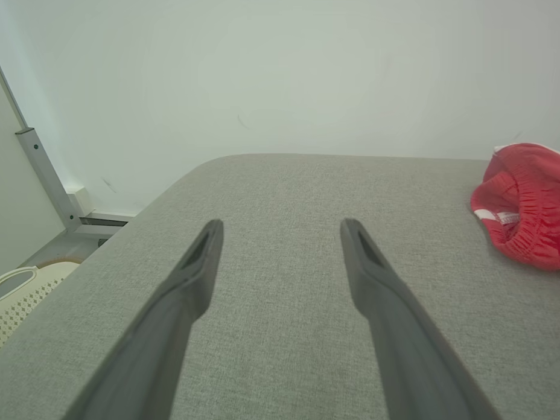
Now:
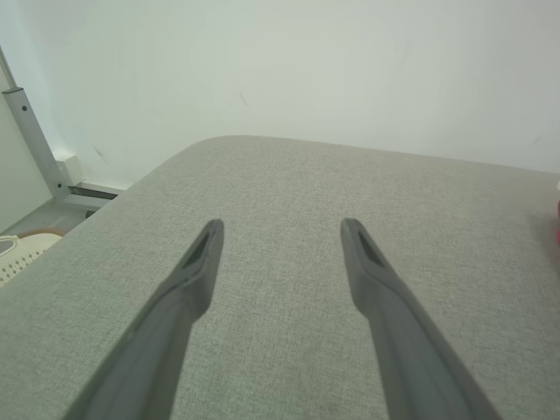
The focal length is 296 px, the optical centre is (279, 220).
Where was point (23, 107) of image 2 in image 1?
[35, 146]
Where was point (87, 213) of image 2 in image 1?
[100, 241]
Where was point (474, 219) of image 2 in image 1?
[457, 208]
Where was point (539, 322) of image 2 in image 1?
[519, 289]
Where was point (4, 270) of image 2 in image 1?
[25, 300]
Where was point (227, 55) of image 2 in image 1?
[222, 82]
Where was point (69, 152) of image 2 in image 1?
[79, 184]
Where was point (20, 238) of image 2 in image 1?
[39, 268]
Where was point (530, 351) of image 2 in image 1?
[512, 313]
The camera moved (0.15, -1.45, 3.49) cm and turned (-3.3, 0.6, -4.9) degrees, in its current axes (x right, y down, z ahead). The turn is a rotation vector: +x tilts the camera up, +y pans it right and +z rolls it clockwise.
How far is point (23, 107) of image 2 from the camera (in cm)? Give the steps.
In image 1: (35, 146)
Lens distortion: too large to triangulate
Depth by eye: about 74.1 cm
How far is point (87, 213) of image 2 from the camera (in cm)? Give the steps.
In image 1: (100, 241)
Lens distortion: small
Corrected for the turn = (100, 241) rotated by (3.3, -0.6, 4.9) degrees = (95, 208)
Parallax in x = 95 - 87 = 8 px, too small to triangulate
Depth by eye: about 87.8 cm
